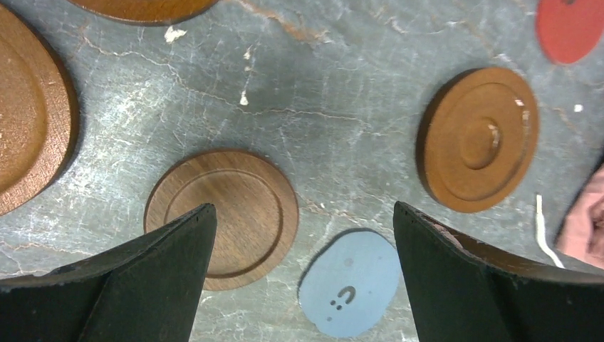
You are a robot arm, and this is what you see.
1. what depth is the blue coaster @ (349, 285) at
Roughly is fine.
Looks like 23 cm.
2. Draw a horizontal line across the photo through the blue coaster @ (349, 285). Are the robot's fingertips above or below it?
In the photo, the robot's fingertips are above the blue coaster @ (349, 285).
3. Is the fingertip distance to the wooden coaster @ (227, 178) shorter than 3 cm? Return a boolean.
false
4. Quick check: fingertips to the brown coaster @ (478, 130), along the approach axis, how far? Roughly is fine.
Still 9 cm.
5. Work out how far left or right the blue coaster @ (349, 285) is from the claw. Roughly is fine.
Approximately 3 cm right.
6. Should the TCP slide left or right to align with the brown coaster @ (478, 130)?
Right, no doubt.
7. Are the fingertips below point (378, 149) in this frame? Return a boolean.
True.
